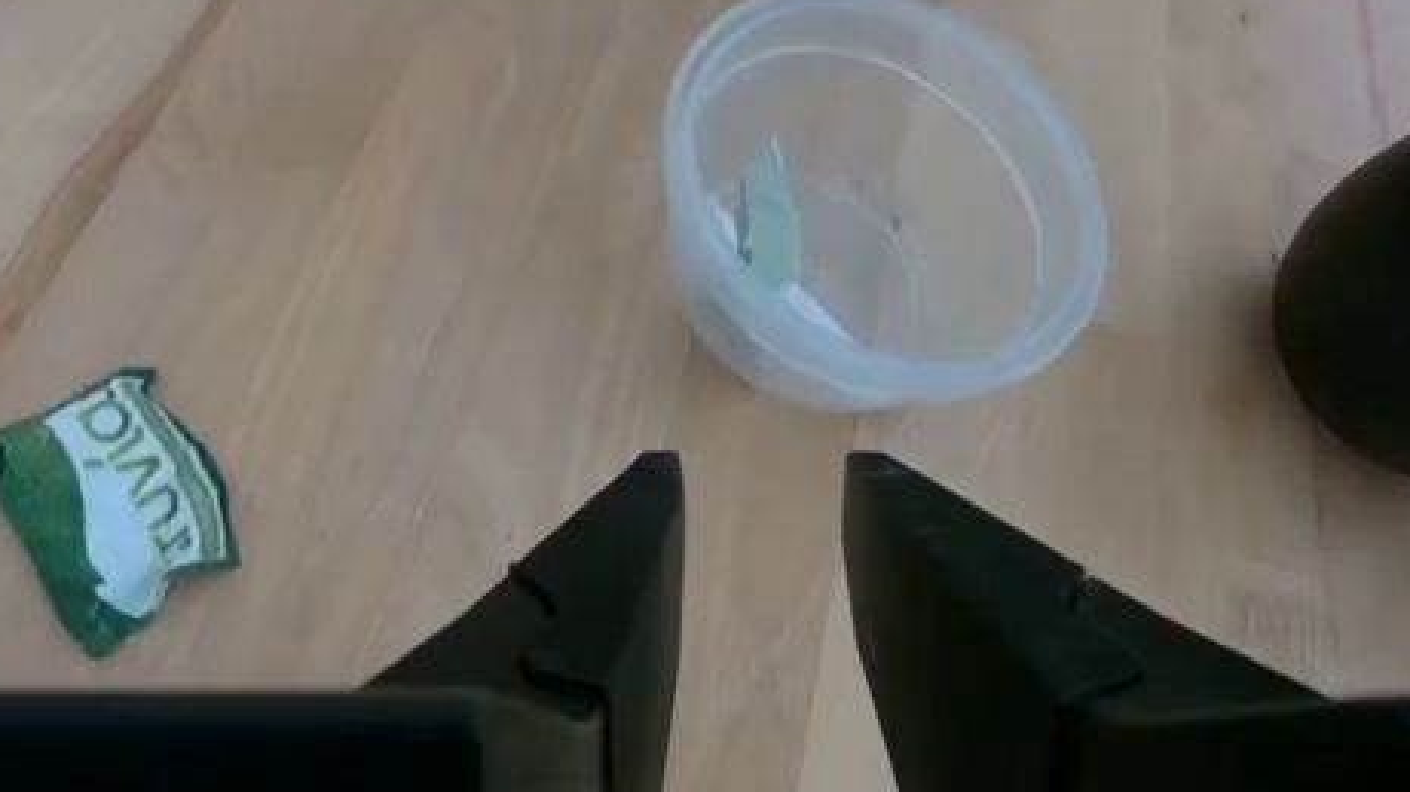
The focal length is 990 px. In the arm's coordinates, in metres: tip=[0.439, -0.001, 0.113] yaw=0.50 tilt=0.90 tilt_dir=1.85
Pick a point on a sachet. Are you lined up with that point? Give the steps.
Sachet: at (766, 209)
Going straight down, the gripper lands at: (571, 673)
Gap right in the image ~ 0.029 m
Gap up in the image ~ 0.089 m
Image right, in the arm's axes = (cos(yaw), sin(yaw)) = (cos(0.50), sin(0.50)) = (0.878, 0.479)
Image up, in the arm's axes = (-sin(yaw), cos(yaw)) = (-0.479, 0.878)
Move = gap right * image right + gap up * image up = 0.029 * (0.878, 0.479) + 0.089 * (-0.479, 0.878) = (-0.017, 0.092) m
New position = tip + move = (0.439, -0.001) + (-0.017, 0.092) = (0.422, 0.091) m
Distance to move = sqrt((-0.017)**2 + 0.092**2) = 0.094 m
Lined up (within 0.02 m)? 0.094 >= 0.02, so no
